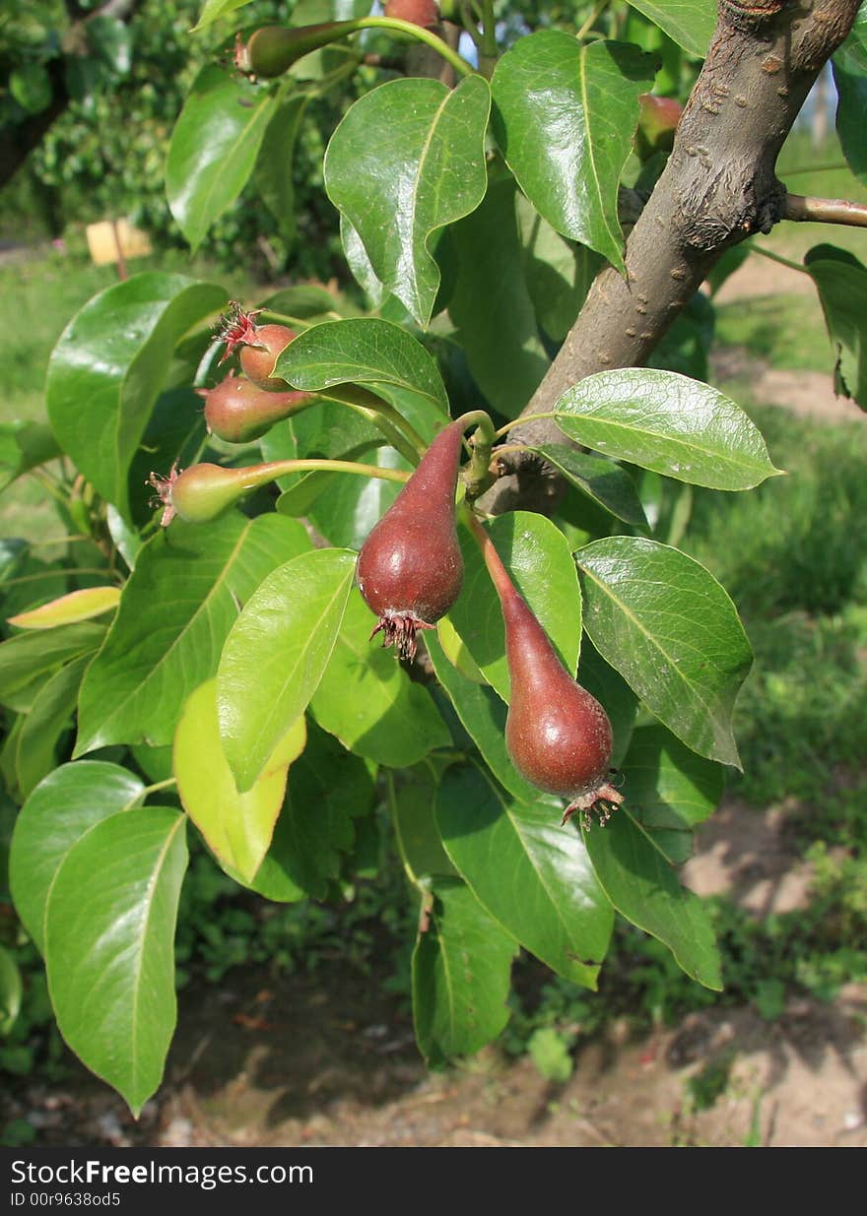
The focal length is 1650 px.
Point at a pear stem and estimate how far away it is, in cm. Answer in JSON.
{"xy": [310, 466], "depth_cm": 29.5}
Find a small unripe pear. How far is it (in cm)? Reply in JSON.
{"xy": [550, 713], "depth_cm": 26.0}
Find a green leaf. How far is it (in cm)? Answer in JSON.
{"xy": [118, 947], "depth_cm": 35.9}
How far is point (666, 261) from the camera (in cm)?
29.4
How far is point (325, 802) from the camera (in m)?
0.373
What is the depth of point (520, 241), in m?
0.371
